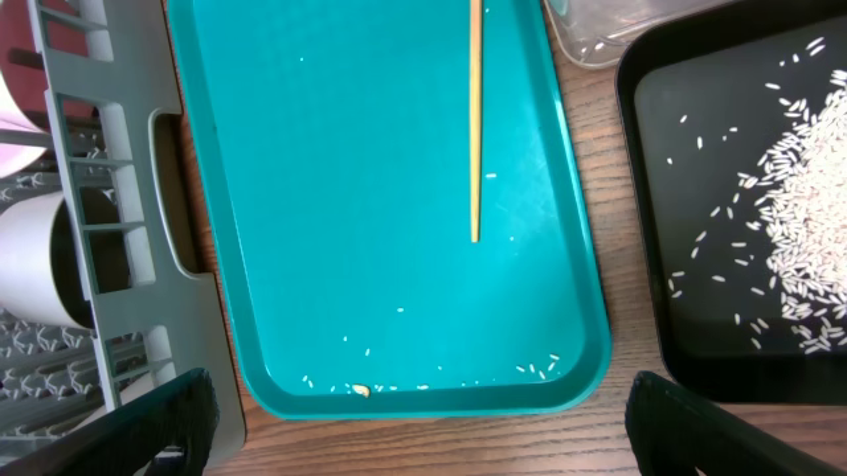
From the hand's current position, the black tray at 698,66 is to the right.
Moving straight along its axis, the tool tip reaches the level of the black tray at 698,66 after 17.8 cm.
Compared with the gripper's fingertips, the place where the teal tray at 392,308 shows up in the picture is higher.
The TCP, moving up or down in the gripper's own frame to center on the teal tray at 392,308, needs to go 11.1 cm down.
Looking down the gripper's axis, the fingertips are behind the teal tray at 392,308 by 19.7 cm.
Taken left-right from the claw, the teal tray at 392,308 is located 2.2 cm to the left.
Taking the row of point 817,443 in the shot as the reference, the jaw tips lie above it.
